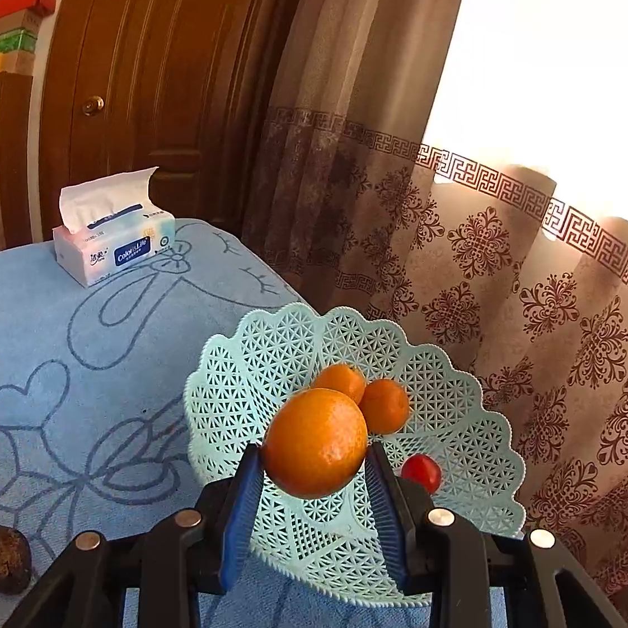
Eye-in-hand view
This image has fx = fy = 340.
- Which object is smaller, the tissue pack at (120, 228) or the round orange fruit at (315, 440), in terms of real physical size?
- the round orange fruit
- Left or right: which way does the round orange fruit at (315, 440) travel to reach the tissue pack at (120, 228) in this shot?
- left
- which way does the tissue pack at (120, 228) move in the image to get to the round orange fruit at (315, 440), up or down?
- down
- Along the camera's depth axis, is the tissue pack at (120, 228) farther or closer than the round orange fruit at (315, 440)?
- farther
